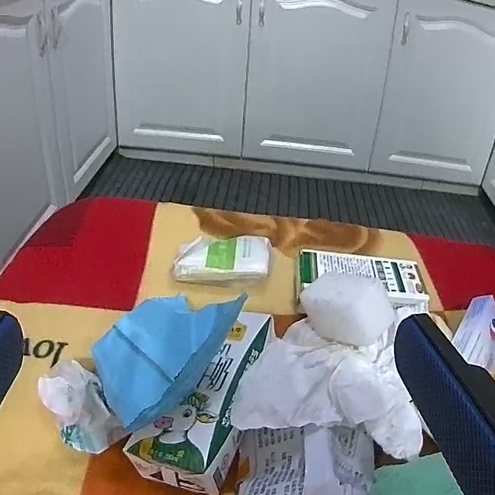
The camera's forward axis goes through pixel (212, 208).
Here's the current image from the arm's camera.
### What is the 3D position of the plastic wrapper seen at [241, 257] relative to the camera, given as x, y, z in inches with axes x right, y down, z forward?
1.0, 1.9, 14.0

